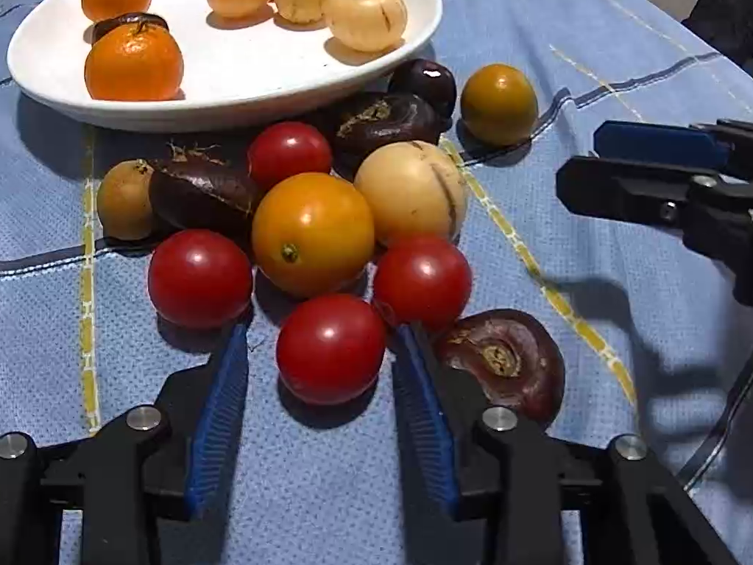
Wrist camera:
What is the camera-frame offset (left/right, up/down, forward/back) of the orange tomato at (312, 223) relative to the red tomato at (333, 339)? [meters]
Left: 0.005 m, up: 0.029 m, forward: 0.015 m
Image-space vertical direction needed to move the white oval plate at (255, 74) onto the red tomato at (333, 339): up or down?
Down
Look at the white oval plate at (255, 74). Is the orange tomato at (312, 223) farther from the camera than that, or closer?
Closer
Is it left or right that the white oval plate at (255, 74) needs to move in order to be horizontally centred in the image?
Right
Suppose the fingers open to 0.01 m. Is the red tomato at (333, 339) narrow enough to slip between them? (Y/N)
N
